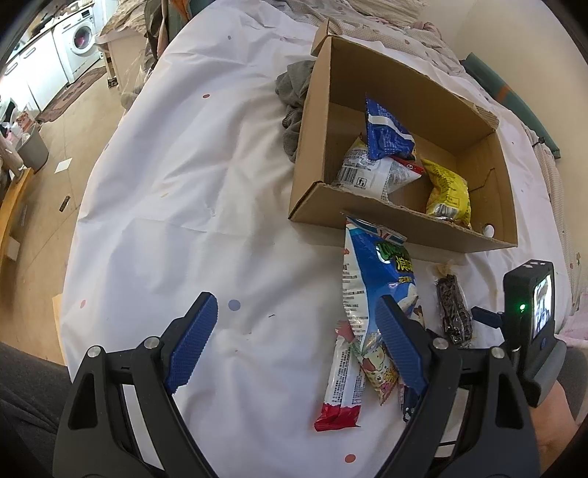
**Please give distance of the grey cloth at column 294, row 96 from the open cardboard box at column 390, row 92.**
Around 5.1 in.

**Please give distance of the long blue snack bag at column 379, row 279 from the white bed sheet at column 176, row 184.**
Around 8.4 in.

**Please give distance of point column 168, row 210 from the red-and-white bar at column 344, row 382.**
Around 8.8 in.

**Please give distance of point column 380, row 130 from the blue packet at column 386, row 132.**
Around 0.3 in.

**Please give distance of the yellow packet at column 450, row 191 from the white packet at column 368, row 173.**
Around 4.7 in.

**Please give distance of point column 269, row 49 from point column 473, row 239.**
Around 19.2 in.

